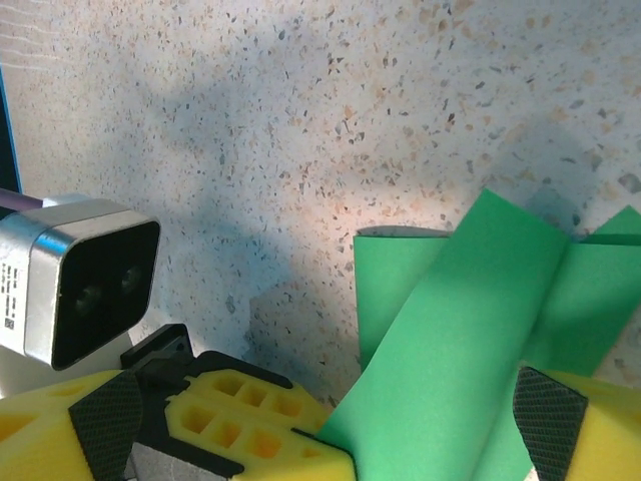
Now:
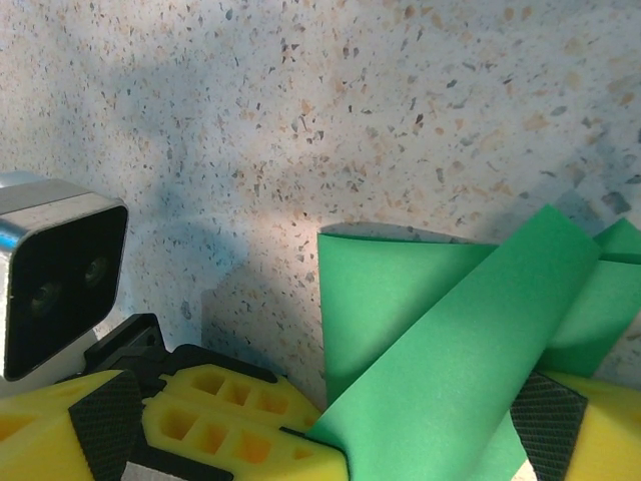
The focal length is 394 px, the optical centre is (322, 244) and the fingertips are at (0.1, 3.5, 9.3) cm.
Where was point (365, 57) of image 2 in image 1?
[402, 66]
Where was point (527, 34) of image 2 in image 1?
[546, 39]
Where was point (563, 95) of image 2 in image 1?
[580, 90]
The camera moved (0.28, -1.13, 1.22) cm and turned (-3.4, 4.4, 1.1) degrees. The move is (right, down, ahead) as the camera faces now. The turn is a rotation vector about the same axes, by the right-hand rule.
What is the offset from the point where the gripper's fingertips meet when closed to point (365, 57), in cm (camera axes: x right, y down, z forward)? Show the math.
Same point in image 1: (402, 66)
Lens distortion: small
Without the rotation = (402, 66) rotated by (3.4, -4.4, -1.1) degrees = (369, 38)
Shift in y = 38 − 57 = -19 px
Pixels from centre = 38 − 244 = -206 px
Depth = (focal length × move down − pixels from centre × move ahead) / shift = (394 × (-1.13) − (-206) × 1.22) / (-19) = (-445.22 − (-251.32)) / (-19) = -193.9 / (-19) = 10.2 cm
Right of the camera = (x − centre x) × depth / focal length = (365 − 322) × 10.2 / 394 = 1.1 cm
Down from the camera = (y − centre y) × depth / focal length = (57 − 244) × 10.2 / 394 = -4.8 cm
From the fingertips = (right, down, depth) − fingertips = (1.1, -4.8, 10.2) − (0.1, 3.5, 9.3) = (1.0, -8.3, 0.9) cm
Would closing now pinch that exact spot? no
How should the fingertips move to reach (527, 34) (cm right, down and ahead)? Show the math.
Same point in image 1: (546, 39)
Lens distortion: small
Without the rotation = (546, 39) rotated by (3.4, -4.4, -1.1) degrees = (510, 13)
Shift in y = 13 − 34 = -21 px
Pixels from centre = 13 − 244 = -231 px
Depth = (focal length × move down − pixels from centre × move ahead) / shift = (394 × (-1.13) − (-231) × 1.22) / (-21) = (-445.22 − (-281.82)) / (-21) = -163.4 / (-21) = 7.8 cm
Right of the camera = (x − centre x) × depth / focal length = (527 − 322) × 7.8 / 394 = 4.1 cm
Down from the camera = (y − centre y) × depth / focal length = (34 − 244) × 7.8 / 394 = -4.2 cm
From the fingertips = (right, down, depth) − fingertips = (4.1, -4.2, 7.8) − (0.1, 3.5, 9.3) = (4.0, -7.7, -1.5) cm
Would closing now pinch that exact spot? no
